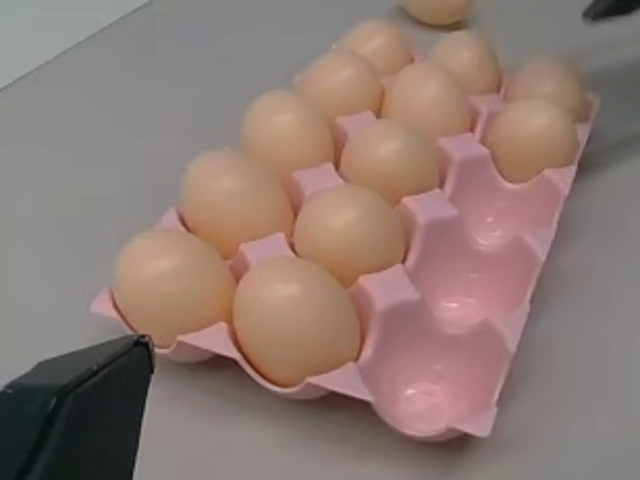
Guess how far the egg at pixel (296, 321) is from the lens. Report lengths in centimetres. Roughly 24.6 cm.
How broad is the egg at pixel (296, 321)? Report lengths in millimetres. Looks like 36 mm.
